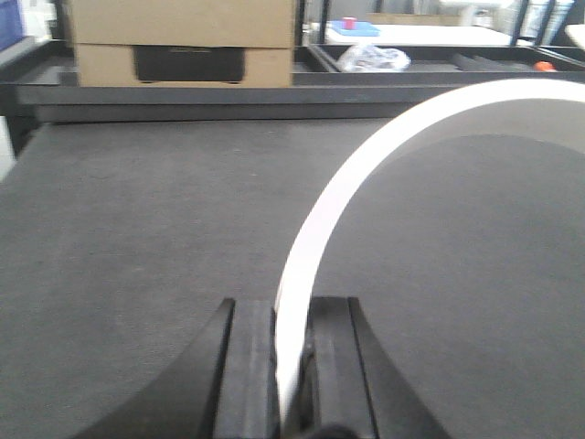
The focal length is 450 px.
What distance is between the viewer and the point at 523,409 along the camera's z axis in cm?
42.3

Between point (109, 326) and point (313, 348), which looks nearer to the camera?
point (313, 348)

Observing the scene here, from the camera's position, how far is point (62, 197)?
734 millimetres

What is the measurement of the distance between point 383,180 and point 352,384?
30.49 inches

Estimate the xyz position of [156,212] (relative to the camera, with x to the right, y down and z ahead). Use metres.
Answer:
(-0.195, 0.022, 0.700)

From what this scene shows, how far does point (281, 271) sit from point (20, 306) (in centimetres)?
30.5

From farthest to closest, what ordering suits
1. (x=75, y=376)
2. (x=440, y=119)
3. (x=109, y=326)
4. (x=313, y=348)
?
(x=109, y=326) > (x=75, y=376) > (x=440, y=119) > (x=313, y=348)

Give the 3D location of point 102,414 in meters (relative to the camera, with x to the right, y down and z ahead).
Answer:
(-0.158, 0.191, 0.400)

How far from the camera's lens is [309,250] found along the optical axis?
0.114m

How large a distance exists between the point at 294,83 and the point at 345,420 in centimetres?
125.0

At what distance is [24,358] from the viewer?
1.480 ft

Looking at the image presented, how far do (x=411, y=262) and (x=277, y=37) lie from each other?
2.067ft

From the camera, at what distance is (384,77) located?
130.1 centimetres

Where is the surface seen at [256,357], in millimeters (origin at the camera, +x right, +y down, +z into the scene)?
(-5, 32, 90)

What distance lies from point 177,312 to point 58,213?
0.301 metres

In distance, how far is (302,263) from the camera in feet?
0.363

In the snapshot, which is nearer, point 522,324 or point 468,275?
point 522,324

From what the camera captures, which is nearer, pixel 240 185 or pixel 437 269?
pixel 437 269

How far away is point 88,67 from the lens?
0.975 metres

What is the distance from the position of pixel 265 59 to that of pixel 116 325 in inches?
28.32

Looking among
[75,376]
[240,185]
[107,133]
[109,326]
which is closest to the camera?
[75,376]

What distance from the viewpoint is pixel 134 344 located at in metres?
0.472

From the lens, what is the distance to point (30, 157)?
2.813 feet
